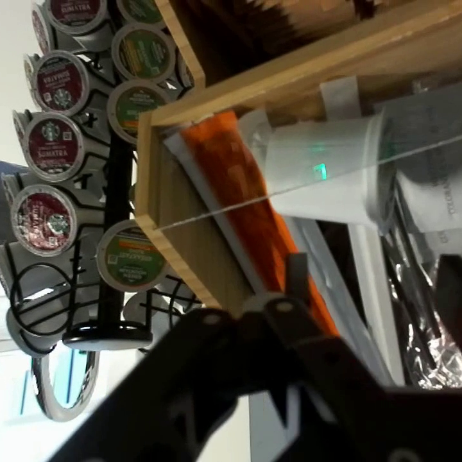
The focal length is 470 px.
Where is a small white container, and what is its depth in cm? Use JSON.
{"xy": [325, 175], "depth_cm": 17.0}
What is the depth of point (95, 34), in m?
0.392
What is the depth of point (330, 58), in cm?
18.3
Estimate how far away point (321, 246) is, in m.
0.228
